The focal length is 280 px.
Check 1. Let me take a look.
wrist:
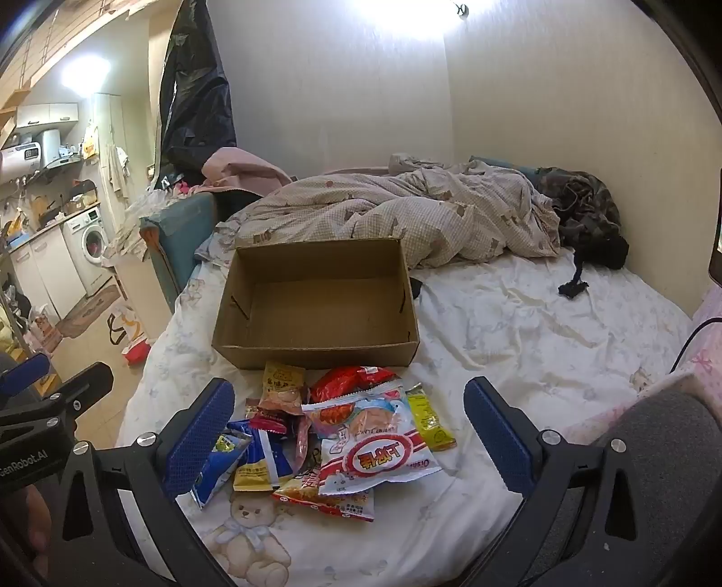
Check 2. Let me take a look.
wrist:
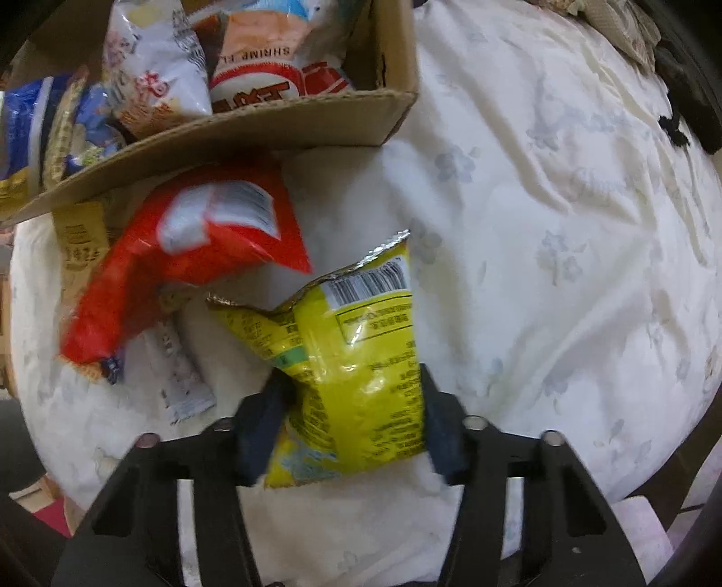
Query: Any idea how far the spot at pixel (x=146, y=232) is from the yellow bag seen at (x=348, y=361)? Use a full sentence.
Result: As the crow flies, the spot at pixel (x=146, y=232) to the yellow bag seen at (x=348, y=361) is 7.7 centimeters.
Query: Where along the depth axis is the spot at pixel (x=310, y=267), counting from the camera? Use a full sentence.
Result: The estimated depth of the spot at pixel (x=310, y=267) from the camera is 7.4 centimeters.
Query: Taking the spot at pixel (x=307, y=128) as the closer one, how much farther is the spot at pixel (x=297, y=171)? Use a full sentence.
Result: The additional distance from the camera to the spot at pixel (x=297, y=171), beyond the spot at pixel (x=307, y=128), is 5.0 centimeters.
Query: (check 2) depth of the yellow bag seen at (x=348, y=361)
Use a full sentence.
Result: The range from the camera to the yellow bag seen at (x=348, y=361) is 8.6 centimeters.
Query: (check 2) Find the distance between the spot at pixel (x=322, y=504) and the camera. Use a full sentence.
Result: The distance between the lens and the spot at pixel (x=322, y=504) is 11.9 centimeters.
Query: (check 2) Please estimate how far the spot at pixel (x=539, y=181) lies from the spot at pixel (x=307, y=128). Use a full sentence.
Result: The estimated distance from the spot at pixel (x=307, y=128) to the spot at pixel (x=539, y=181) is 13.0 centimeters.
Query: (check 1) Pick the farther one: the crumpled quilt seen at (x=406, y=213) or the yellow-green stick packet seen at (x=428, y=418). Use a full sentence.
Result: Looking at the crumpled quilt seen at (x=406, y=213) and the yellow-green stick packet seen at (x=428, y=418), the one further back is the crumpled quilt.
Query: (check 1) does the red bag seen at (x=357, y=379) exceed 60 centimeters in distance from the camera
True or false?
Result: false
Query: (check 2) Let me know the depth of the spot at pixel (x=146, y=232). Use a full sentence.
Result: The depth of the spot at pixel (x=146, y=232) is 6.7 centimeters.
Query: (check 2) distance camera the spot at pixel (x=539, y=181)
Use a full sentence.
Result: The spot at pixel (x=539, y=181) lies at roughly 12.1 centimeters from the camera.
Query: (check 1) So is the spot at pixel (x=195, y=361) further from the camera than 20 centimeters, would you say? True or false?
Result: true
